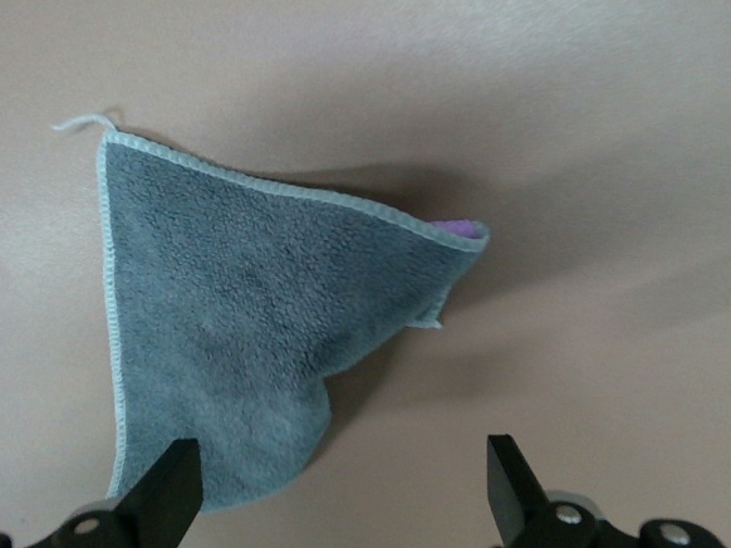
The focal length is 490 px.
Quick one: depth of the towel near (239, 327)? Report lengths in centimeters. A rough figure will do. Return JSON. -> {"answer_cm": 20}
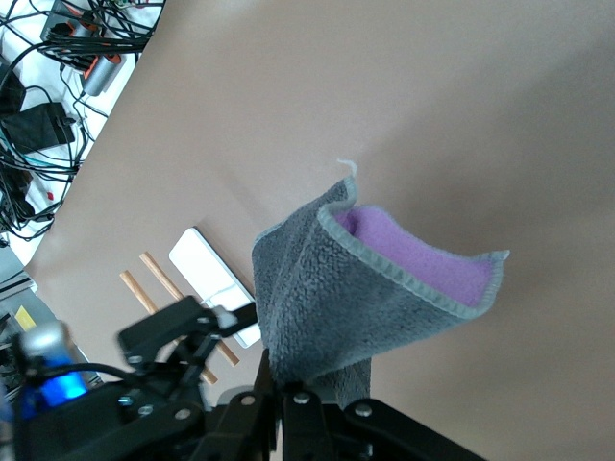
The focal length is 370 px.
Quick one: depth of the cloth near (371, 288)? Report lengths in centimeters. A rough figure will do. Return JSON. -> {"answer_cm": 11}
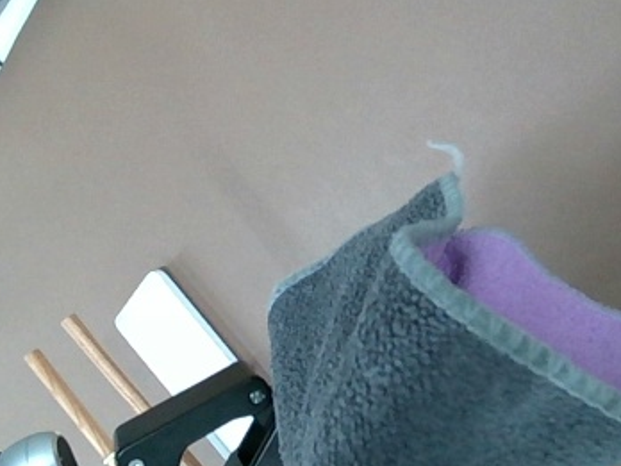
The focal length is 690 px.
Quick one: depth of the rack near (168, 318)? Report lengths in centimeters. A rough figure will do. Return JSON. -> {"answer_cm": 69}
